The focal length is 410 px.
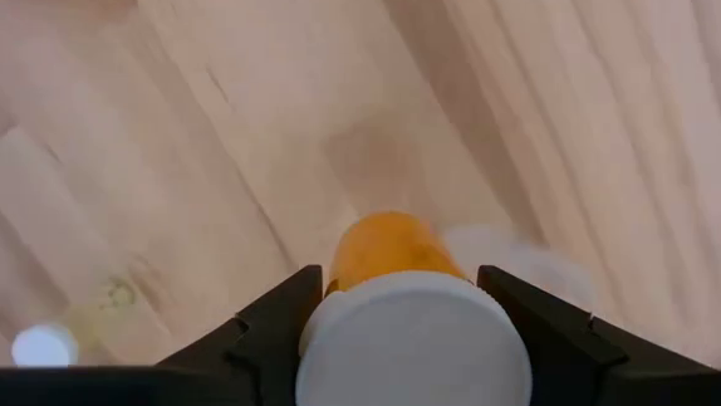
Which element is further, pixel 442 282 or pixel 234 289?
pixel 234 289

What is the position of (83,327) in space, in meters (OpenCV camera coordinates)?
(-0.163, 0.073, 0.240)

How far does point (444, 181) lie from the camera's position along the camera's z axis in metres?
0.233

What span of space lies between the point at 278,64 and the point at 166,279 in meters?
0.142

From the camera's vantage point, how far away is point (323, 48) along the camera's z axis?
21.6cm

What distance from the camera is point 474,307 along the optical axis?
0.077 m

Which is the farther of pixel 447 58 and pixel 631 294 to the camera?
pixel 631 294

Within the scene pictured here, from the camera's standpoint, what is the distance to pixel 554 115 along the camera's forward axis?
22.5 cm

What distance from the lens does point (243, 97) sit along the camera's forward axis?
22.1cm

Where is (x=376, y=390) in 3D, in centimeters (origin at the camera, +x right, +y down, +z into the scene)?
(0.3, 3.7, 7.9)

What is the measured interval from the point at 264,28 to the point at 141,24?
6.3 centimetres

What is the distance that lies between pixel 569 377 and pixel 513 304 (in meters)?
0.021

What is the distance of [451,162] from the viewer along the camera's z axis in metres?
0.230

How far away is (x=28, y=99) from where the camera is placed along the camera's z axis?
221 millimetres

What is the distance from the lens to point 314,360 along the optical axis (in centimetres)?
7.7

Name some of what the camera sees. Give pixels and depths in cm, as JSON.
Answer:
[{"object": "white cap", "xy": [407, 350], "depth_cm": 7.8}]

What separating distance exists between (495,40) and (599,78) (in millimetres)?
62

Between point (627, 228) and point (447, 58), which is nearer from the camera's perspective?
point (447, 58)
